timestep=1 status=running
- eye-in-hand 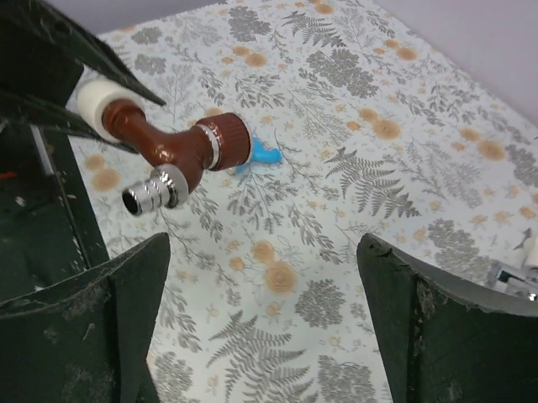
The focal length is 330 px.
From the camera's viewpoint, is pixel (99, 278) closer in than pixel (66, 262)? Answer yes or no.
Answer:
Yes
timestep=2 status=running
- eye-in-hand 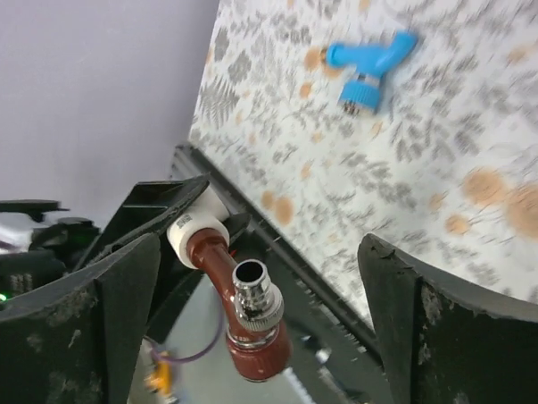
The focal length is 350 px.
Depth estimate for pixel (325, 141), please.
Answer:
42.4 cm
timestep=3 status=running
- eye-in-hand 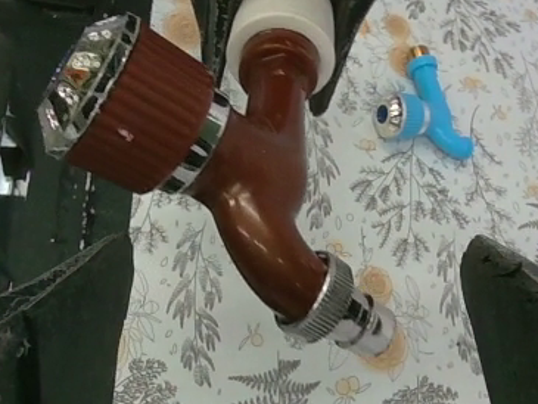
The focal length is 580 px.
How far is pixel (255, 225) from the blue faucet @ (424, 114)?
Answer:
35.3 cm
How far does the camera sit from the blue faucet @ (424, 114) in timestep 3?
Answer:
46.2 cm
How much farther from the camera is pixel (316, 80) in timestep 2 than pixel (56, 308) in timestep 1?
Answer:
36.2 cm
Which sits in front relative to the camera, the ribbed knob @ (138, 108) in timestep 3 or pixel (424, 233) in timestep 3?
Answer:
The ribbed knob @ (138, 108) in timestep 3
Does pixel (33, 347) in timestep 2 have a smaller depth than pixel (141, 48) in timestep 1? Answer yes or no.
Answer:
Yes
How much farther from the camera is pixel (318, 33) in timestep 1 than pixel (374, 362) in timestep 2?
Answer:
31.9 cm
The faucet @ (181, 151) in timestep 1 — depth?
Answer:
18.8 cm
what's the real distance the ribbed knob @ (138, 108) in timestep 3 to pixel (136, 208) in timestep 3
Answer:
28.6 cm
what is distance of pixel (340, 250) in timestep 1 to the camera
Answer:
43.6 cm
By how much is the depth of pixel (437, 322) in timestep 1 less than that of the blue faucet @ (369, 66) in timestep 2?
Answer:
26.2 cm
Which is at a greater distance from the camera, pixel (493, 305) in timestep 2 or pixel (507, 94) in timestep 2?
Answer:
Pixel (507, 94) in timestep 2
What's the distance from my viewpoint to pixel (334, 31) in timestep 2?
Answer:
41.2 cm
